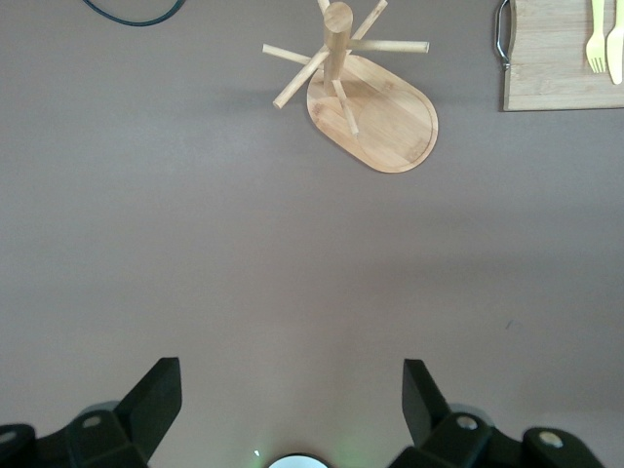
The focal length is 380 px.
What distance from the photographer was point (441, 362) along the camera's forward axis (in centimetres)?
67.4

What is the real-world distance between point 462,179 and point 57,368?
2.620 feet

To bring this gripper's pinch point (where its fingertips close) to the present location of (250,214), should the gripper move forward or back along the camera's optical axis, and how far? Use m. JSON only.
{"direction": "forward", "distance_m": 0.471}

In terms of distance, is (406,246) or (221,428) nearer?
(406,246)

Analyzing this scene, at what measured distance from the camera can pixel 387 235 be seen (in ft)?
2.086

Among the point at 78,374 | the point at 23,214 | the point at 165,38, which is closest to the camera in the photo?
the point at 165,38

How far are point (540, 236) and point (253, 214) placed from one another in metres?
0.483

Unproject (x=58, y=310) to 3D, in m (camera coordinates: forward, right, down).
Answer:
(0.674, -0.463, 0.130)

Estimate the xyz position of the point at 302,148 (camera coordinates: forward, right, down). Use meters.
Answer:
(0.614, -0.020, -0.145)

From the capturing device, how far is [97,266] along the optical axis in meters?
0.658

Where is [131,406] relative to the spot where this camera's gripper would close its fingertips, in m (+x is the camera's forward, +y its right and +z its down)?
(-0.049, -0.046, -0.011)

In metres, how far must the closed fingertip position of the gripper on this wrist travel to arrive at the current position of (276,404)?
0.590

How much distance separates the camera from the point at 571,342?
2.172 ft

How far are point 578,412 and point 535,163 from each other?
0.464 m

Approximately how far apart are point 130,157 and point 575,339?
32.63 inches

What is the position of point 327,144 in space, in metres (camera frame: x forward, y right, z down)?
(0.612, 0.019, -0.151)

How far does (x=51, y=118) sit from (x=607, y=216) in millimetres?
933

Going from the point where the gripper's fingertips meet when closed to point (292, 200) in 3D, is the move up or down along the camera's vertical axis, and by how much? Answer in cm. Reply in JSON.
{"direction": "up", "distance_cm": 12.5}

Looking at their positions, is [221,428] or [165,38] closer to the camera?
[165,38]

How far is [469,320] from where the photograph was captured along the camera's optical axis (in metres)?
0.659

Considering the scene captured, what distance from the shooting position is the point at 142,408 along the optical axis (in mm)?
118

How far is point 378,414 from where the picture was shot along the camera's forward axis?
0.696 meters

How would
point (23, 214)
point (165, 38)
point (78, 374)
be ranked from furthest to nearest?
point (78, 374)
point (23, 214)
point (165, 38)

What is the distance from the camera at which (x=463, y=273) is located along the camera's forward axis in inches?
25.38

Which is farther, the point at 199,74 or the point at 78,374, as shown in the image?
the point at 78,374

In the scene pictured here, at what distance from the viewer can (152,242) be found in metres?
0.648

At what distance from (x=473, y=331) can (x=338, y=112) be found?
0.440m
